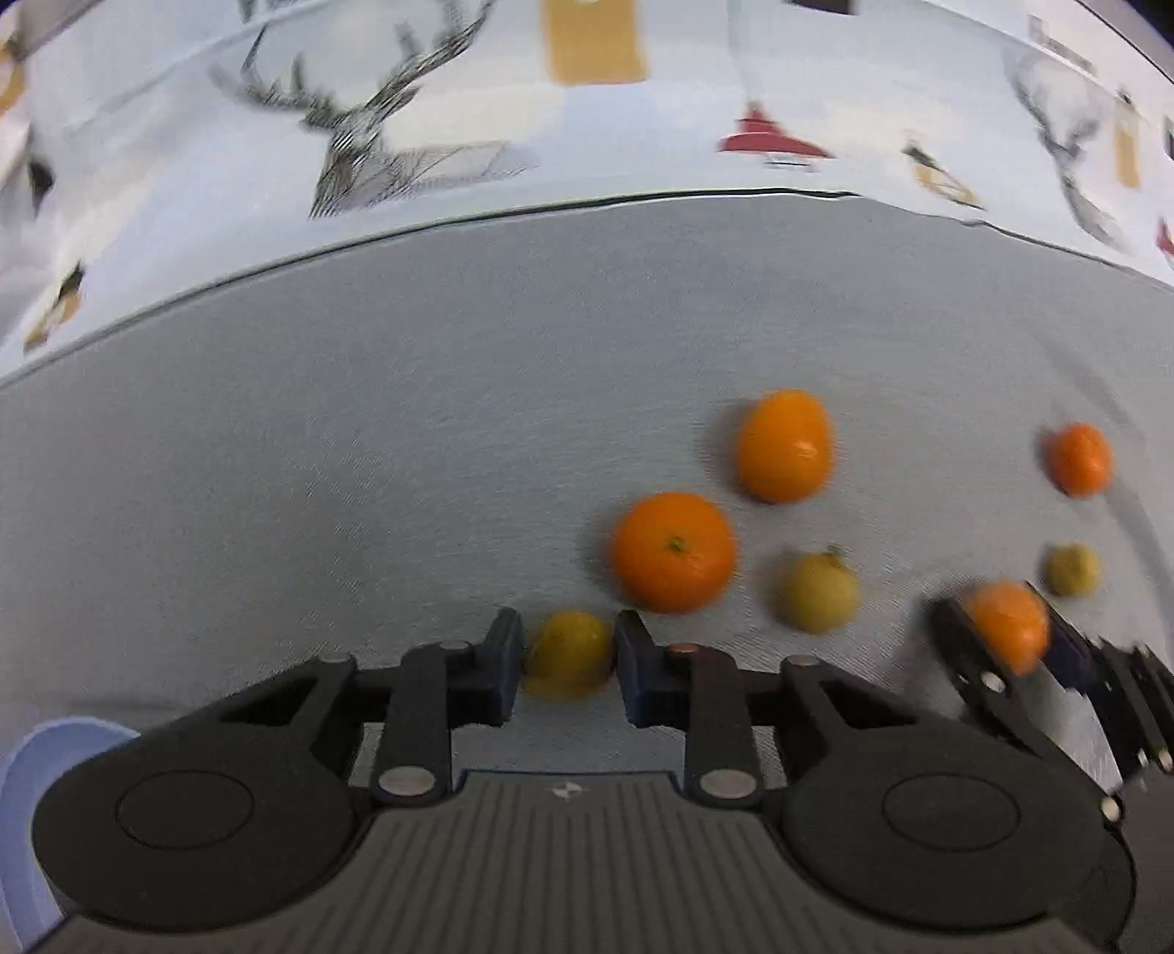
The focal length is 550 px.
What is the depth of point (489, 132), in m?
0.261
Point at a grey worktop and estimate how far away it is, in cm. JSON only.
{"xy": [366, 478], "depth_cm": 18.5}
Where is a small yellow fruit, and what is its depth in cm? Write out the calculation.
Position in the image: (569, 652)
Endpoints: (570, 611), (570, 700)
Apparent span = 700 − 611 = 89 px
Real span ≈ 2.4 cm
Distance = focal length × real span ÷ apparent span = 550 × 2.4 ÷ 89 = 14.8 cm
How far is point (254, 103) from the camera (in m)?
0.244
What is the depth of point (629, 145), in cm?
25.8
